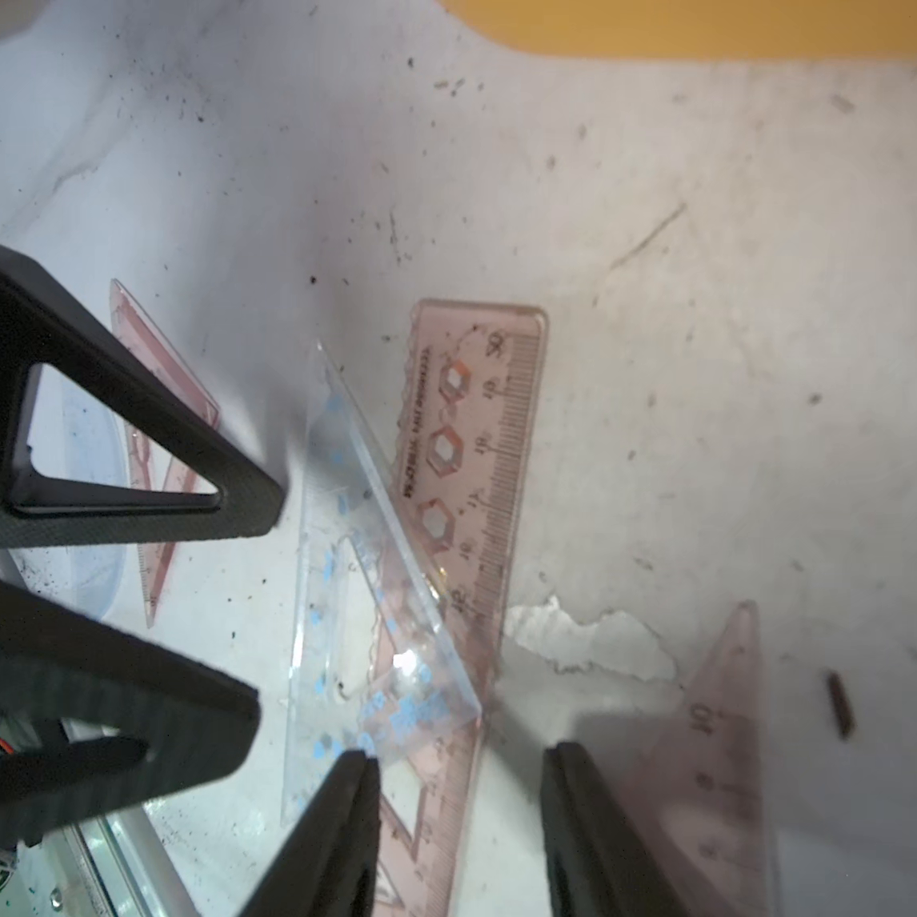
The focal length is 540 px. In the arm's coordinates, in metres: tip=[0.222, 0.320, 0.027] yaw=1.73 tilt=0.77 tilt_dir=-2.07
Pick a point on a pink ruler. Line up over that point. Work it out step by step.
Pink ruler: at (488, 466)
Going straight down, the gripper lands at: (504, 745)
Gap right in the picture ≈ -0.003 m
Gap up in the picture ≈ 0.051 m
Picture right, in the arm's axes = (cos(yaw), sin(yaw)) = (cos(1.73), sin(1.73)) = (-0.159, 0.987)
Picture up, in the arm's axes = (-sin(yaw), cos(yaw)) = (-0.987, -0.159)
Move = gap right × picture right + gap up × picture up = -0.003 × (-0.159, 0.987) + 0.051 × (-0.987, -0.159) = (-0.050, -0.011) m
Goal = tip + move = (0.222, 0.320) + (-0.050, -0.011) = (0.172, 0.309) m
Distance to move = √((-0.050)² + (-0.011)²) = 0.051 m
Lined up already (within 0.02 m)? 0.051 ≥ 0.02, so no
